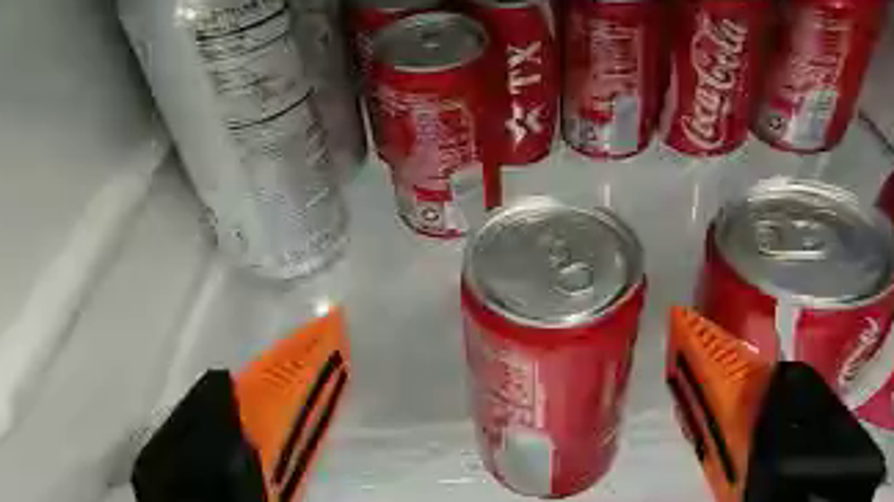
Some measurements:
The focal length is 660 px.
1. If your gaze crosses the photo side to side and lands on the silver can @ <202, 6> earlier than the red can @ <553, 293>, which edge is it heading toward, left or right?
Right.
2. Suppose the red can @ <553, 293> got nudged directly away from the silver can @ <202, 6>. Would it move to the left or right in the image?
Right.
